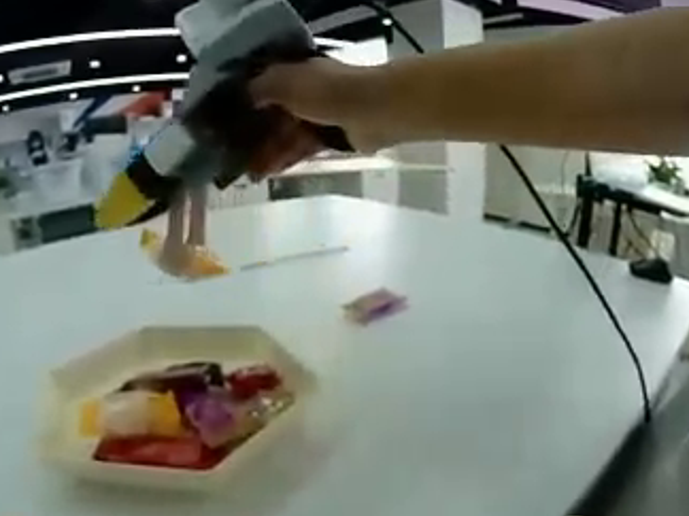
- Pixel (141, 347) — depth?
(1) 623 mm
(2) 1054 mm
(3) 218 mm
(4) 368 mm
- 4
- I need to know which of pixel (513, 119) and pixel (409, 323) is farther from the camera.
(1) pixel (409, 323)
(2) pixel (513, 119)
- 1
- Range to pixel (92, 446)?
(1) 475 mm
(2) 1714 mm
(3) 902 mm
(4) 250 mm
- 4
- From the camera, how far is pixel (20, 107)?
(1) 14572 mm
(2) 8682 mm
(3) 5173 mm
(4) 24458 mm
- 3
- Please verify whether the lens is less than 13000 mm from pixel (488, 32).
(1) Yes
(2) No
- 1
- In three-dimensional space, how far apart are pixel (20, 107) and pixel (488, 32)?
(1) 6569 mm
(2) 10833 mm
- 1
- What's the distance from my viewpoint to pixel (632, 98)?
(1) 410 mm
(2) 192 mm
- 2
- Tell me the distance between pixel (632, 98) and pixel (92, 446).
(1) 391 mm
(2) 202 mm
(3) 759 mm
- 1
